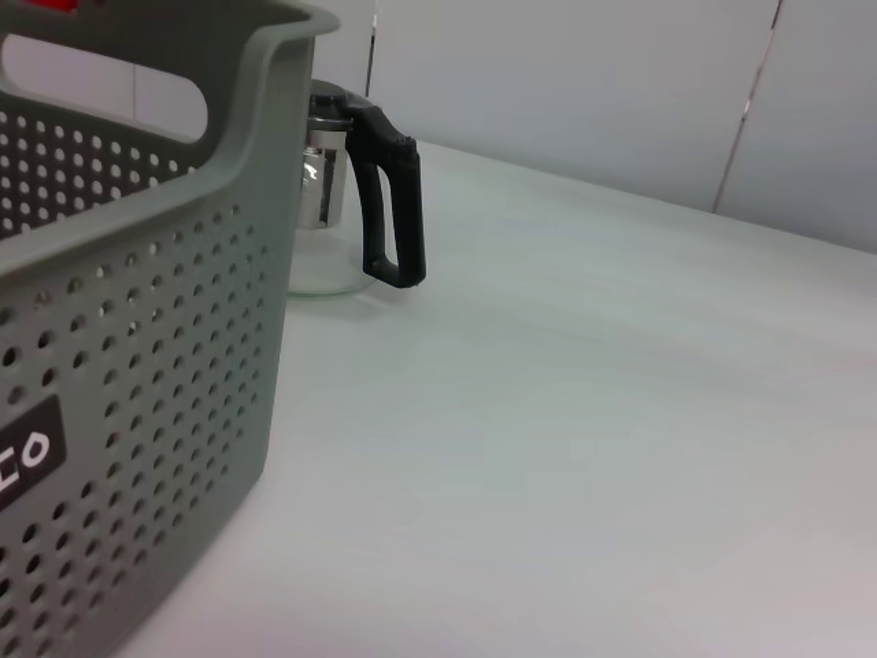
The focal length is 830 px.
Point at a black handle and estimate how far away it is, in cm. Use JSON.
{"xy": [376, 144], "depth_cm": 48.1}
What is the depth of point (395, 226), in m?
0.504
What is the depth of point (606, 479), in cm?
40.5
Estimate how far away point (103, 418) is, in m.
0.227
